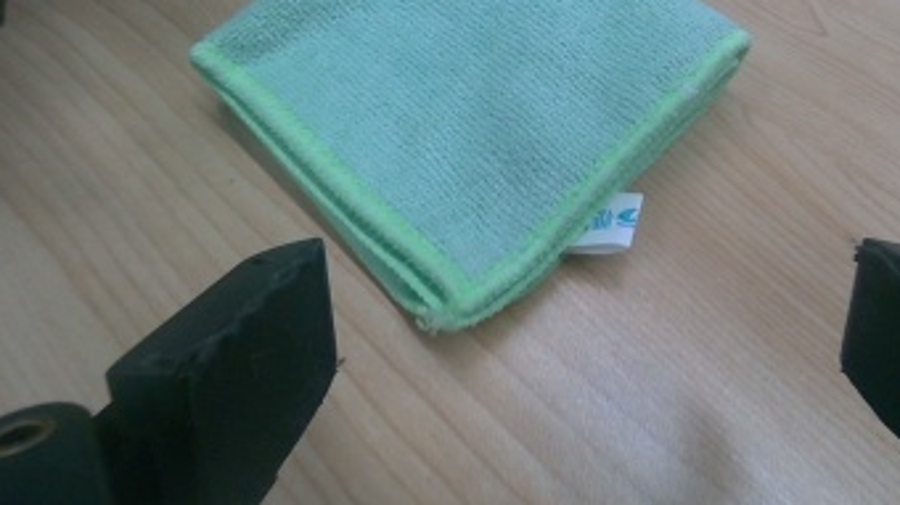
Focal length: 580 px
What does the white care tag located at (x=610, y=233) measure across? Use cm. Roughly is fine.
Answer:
It measures about 1 cm.
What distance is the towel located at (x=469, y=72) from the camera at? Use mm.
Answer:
168 mm.
